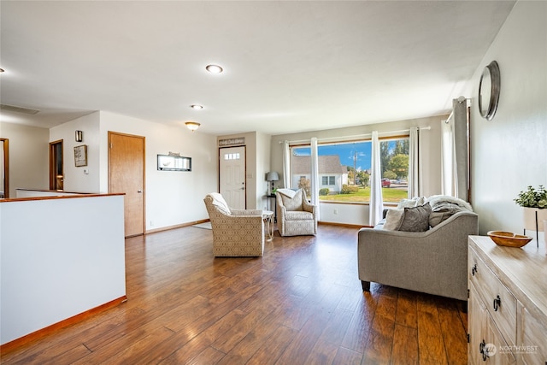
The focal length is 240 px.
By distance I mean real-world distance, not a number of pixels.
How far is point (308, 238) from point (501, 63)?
11.3 feet

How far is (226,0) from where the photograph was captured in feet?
5.19

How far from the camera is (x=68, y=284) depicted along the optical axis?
6.08 ft

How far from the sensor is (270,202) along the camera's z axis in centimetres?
639

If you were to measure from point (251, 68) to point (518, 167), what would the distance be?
242 cm

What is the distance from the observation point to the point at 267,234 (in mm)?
4863

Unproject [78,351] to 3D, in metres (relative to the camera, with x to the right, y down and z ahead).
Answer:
(-1.27, 1.10, 1.53)

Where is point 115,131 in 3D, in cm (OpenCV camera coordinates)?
(-290, -94, 432)

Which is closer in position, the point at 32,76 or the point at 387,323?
the point at 387,323

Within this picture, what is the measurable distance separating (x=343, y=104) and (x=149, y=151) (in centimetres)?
392

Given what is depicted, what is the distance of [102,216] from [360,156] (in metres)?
5.00

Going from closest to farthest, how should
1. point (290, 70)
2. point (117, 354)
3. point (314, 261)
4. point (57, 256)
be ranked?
point (117, 354) < point (57, 256) < point (290, 70) < point (314, 261)

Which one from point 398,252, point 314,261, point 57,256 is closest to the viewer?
point 57,256

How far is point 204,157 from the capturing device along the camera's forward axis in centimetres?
618

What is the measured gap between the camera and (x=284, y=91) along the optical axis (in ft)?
10.5

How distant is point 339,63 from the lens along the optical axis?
96.7 inches

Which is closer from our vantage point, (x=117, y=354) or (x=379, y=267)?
(x=117, y=354)

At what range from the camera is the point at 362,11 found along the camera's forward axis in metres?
1.70

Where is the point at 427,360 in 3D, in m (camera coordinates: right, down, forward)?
(0.94, 1.08, 1.43)

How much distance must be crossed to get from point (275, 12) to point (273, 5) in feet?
0.24

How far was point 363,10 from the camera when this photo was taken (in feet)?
5.56

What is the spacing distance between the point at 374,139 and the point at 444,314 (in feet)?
12.4

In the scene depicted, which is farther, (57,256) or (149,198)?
(149,198)
